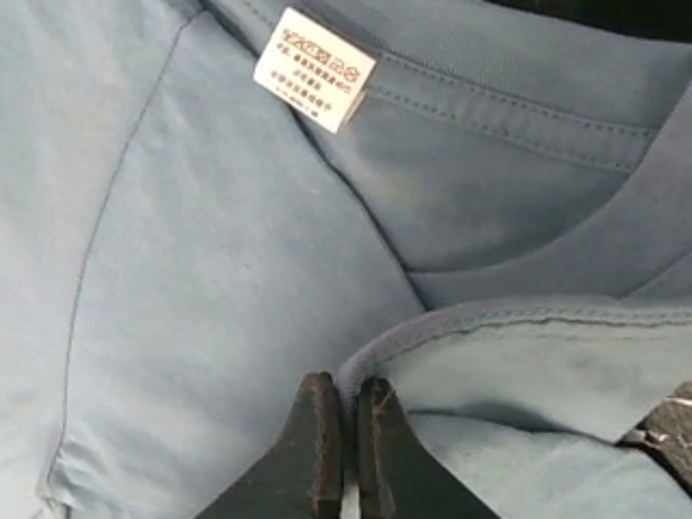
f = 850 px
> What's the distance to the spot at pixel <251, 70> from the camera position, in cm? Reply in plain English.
The distance from the camera to the spot at pixel <251, 70> is 22 cm.
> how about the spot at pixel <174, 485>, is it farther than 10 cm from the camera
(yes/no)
yes
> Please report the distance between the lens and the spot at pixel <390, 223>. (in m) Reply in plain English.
From the viewpoint of this photo, the spot at pixel <390, 223> is 0.22 m away.
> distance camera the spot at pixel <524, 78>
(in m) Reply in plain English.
The distance between the lens and the spot at pixel <524, 78> is 0.19 m.
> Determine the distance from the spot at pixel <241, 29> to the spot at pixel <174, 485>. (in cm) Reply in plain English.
From the spot at pixel <241, 29> to the spot at pixel <174, 485> it is 19 cm.
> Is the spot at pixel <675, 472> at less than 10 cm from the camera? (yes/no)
no
